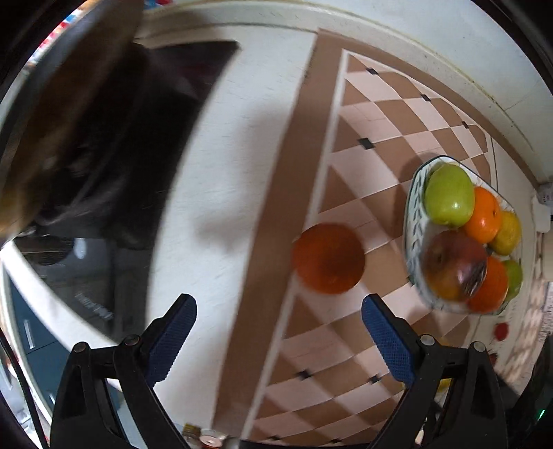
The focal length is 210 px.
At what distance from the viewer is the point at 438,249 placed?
0.459 feet

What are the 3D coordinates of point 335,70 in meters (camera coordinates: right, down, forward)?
(0.067, -0.191, 0.185)

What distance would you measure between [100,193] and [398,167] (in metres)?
0.32

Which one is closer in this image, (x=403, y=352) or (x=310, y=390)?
(x=403, y=352)

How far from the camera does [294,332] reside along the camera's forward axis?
7.01 inches

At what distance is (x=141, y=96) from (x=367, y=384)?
0.37 m

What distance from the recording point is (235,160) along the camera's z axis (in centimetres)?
18.2

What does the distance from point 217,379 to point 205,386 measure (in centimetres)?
2.0

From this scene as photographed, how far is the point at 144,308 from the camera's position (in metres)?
0.18

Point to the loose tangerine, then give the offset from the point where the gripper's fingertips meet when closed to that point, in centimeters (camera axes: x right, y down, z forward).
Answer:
[328,254], offset (3.2, -2.2, 0.0)

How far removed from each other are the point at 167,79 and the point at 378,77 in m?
0.26

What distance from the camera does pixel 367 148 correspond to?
0.18m

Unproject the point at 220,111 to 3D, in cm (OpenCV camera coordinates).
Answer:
(-5.8, -12.5, 18.3)

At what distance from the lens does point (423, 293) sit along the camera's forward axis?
0.15 m

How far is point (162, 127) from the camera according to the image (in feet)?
0.59

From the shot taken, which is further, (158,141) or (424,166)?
(158,141)

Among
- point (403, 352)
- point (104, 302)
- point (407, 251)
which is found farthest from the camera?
point (104, 302)

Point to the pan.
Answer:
(62, 114)

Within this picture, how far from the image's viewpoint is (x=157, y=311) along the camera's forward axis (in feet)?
0.58
